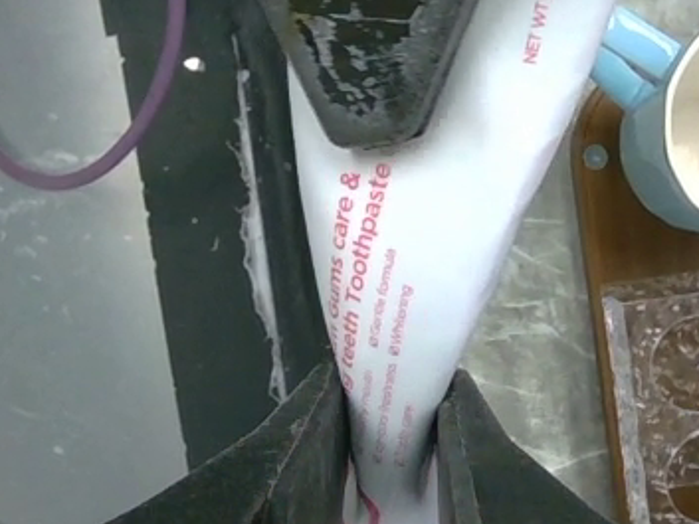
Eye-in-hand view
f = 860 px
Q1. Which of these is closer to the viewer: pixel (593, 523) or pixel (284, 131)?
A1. Pixel (593, 523).

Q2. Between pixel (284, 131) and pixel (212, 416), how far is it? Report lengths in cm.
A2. 14.7 centimetres.

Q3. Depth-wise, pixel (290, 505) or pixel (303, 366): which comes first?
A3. Pixel (290, 505).

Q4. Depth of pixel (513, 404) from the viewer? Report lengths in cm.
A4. 43.0 centimetres.

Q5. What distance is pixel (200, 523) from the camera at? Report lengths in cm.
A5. 8.0 centimetres.

